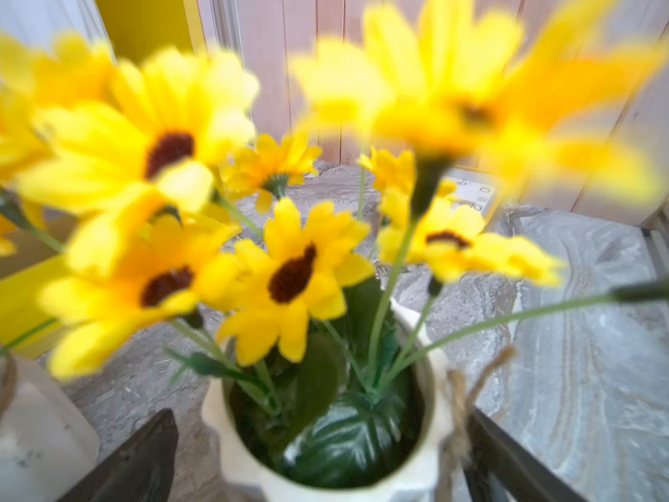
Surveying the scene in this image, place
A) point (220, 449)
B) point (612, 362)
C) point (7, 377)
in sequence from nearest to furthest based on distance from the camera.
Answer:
point (220, 449)
point (7, 377)
point (612, 362)

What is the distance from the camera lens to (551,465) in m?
0.150

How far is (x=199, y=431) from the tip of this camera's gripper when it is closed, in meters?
0.093

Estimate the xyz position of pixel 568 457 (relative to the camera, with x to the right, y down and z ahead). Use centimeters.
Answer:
(12.2, 10.1, 15.3)

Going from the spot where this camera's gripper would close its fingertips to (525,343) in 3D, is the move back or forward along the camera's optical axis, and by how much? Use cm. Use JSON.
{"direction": "forward", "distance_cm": 11.9}

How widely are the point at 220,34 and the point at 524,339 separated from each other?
27.74 inches

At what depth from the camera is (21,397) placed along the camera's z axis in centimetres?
9.9

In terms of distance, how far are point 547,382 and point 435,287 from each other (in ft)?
0.520

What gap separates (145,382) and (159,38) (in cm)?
24.8

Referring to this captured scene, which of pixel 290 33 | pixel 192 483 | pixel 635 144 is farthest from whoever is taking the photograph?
pixel 290 33

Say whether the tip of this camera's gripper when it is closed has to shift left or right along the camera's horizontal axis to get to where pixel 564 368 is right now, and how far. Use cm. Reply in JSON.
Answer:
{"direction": "right", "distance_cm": 16.0}

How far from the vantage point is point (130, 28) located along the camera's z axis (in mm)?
234

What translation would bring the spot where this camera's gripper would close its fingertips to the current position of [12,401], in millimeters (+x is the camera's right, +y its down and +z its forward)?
(-115, 1, 2)

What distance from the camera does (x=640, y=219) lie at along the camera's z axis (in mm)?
400

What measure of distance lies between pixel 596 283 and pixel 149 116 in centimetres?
35.5

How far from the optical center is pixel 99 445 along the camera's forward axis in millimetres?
138

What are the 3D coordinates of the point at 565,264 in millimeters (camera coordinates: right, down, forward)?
(229, 13, 296)

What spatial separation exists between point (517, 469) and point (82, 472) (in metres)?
0.177

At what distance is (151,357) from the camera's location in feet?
0.595

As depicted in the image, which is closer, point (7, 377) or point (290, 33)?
point (7, 377)

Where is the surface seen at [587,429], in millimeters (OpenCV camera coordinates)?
(142, 94, 166)

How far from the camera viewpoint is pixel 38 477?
0.100 m

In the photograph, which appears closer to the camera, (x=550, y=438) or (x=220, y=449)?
(x=220, y=449)

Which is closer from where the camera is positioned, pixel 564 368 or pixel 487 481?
pixel 487 481

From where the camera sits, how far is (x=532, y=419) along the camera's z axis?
0.553ft

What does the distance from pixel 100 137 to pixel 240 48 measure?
66.0 cm

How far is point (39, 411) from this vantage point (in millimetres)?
105
